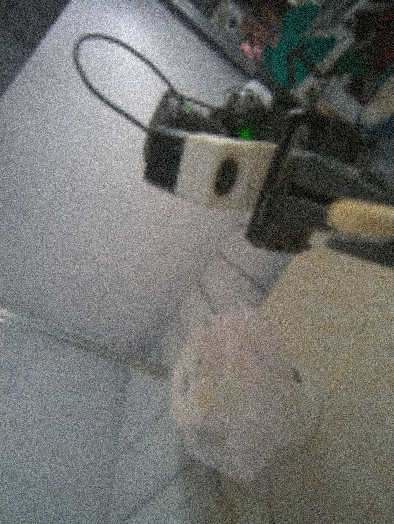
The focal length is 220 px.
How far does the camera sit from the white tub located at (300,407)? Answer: 437 mm
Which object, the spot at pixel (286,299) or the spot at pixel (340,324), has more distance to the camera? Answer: the spot at pixel (286,299)
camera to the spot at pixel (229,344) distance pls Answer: 413 mm
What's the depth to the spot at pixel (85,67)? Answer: 558 mm
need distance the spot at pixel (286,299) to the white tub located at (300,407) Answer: 311 mm
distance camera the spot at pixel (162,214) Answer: 714 mm
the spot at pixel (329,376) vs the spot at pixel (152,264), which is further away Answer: the spot at pixel (152,264)
